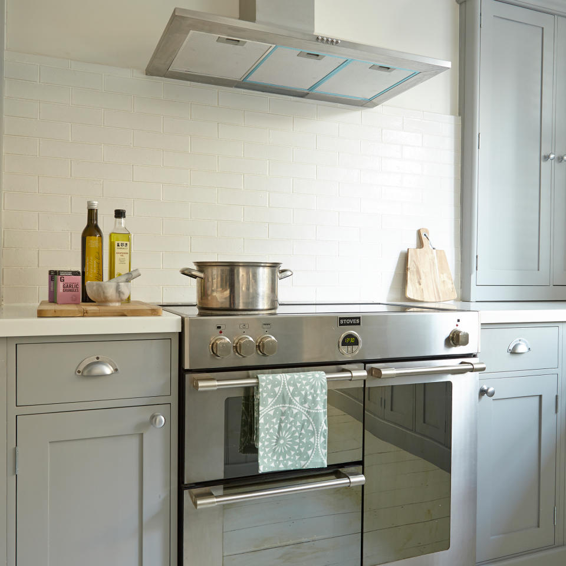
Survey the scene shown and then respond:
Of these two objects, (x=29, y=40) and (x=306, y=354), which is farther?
(x=29, y=40)

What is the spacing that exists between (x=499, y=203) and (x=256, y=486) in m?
1.92

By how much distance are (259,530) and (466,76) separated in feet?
7.70

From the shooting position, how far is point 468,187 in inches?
105

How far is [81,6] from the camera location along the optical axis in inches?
81.7

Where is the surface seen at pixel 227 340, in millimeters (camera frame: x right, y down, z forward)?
(-163, 168, 1539)

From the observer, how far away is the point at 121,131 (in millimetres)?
2121

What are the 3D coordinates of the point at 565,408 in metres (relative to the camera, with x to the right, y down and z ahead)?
(1.16, 0.51, 2.15)

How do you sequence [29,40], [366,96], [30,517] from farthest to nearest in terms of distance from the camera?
1. [366,96]
2. [29,40]
3. [30,517]

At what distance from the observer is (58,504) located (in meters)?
1.42

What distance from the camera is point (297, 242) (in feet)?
7.91

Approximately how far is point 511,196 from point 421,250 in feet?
1.91

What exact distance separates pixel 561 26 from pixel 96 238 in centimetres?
266

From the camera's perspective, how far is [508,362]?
2051 mm

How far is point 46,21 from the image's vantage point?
2.03m

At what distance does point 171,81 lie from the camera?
7.18ft

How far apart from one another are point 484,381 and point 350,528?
755 mm

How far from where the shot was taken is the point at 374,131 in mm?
2559

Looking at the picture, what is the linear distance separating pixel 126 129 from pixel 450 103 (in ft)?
5.40

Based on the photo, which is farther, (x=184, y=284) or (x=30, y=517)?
(x=184, y=284)

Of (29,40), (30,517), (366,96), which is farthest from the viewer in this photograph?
(366,96)

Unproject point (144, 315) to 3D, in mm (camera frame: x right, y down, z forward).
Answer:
(-401, 93, 1525)

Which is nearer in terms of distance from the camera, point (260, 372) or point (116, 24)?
point (260, 372)
